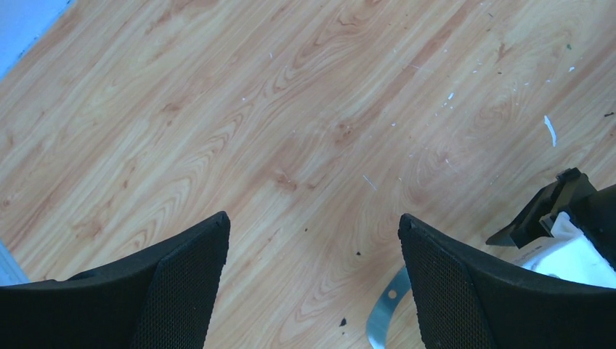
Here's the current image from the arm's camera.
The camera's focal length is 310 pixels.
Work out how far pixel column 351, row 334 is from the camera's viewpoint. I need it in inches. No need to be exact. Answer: 13 inches
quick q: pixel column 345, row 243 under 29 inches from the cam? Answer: yes
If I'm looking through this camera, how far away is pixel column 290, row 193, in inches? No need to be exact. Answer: 14 inches
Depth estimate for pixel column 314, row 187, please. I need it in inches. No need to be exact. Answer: 14 inches
